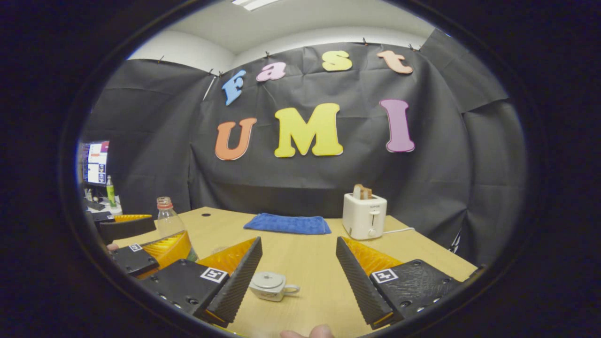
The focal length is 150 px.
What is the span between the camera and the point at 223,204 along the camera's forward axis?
2.863 feet

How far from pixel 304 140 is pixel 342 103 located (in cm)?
31.0

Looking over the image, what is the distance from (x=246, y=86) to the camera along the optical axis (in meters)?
0.935

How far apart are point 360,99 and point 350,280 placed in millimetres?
833

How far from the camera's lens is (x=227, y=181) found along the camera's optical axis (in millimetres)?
855

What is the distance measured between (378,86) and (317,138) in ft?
1.663

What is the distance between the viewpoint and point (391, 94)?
57.8cm

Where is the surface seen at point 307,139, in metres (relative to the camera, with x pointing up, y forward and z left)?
(0.198, 0.749, -0.027)

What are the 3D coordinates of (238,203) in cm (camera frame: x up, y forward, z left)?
(-21.4, 84.0, 38.8)

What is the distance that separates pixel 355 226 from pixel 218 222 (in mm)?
620

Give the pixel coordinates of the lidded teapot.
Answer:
(270,285)

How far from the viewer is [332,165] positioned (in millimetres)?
702

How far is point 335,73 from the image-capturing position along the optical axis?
0.719 meters

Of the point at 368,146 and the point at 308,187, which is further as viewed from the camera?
the point at 308,187

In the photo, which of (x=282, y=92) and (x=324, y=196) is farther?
(x=282, y=92)

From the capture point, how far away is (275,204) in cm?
78.5

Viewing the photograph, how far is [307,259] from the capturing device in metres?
0.360

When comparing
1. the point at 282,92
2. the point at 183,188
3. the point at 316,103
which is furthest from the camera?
the point at 183,188
